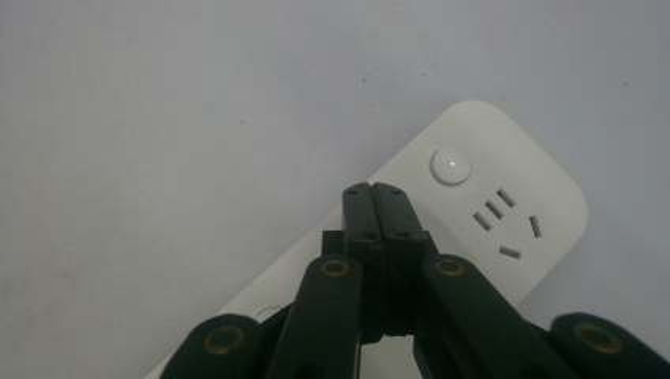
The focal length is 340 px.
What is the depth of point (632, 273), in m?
0.155
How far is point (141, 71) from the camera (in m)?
0.165
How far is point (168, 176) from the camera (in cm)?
15.5
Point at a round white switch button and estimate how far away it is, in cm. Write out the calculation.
Location: (451, 166)
Edges: (430, 166), (470, 166)
Apparent size = 470 − 430 = 40 px
Actual size ≈ 1.5 cm
Depth = focal length × actual size / apparent size = 340 × 1.5 / 40 = 12.8 cm
